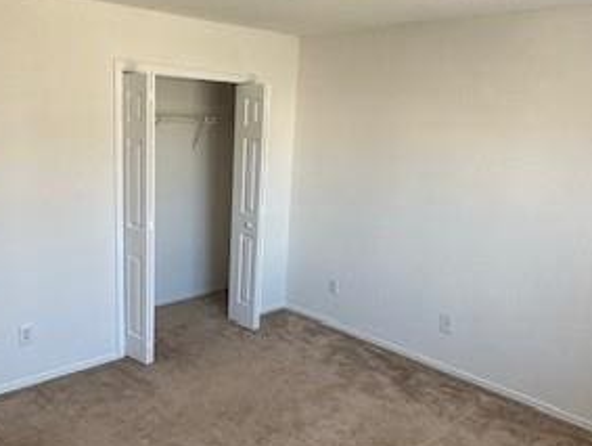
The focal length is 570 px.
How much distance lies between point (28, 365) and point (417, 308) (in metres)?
2.64

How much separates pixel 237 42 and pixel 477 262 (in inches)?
89.7

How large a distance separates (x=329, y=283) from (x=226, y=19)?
7.12ft

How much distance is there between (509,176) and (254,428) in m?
2.13

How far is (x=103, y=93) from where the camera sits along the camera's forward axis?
343 centimetres

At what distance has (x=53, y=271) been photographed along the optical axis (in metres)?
3.40

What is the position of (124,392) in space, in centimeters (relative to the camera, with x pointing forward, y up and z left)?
(339, -105, 107)

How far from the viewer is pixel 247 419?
321cm

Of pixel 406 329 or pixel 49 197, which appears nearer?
pixel 49 197

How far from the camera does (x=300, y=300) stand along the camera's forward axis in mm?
4965

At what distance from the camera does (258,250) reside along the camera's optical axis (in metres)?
4.48

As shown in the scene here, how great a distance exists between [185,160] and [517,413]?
316cm

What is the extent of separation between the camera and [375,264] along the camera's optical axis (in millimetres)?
4331

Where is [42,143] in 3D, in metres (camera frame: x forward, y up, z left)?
(3.20, 0.46, 1.49)

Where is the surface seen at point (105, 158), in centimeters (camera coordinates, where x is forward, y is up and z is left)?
(352, 41, 122)

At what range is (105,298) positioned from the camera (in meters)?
3.71

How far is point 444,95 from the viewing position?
3831mm

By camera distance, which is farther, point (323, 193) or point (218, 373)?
point (323, 193)

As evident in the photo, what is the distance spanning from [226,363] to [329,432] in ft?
3.33

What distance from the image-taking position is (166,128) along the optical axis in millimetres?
4692

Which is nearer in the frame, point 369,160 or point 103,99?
point 103,99
